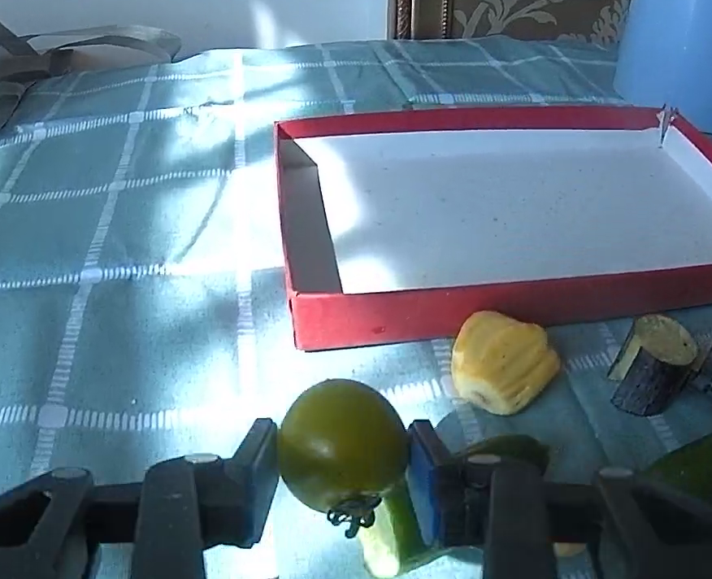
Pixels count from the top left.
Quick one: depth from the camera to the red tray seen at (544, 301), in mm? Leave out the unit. 274
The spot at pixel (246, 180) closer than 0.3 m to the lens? Nope
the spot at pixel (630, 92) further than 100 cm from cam Nope
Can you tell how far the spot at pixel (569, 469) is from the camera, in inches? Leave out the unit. 9
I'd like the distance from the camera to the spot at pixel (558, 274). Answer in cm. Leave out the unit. 32
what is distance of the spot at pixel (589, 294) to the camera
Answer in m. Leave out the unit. 0.28
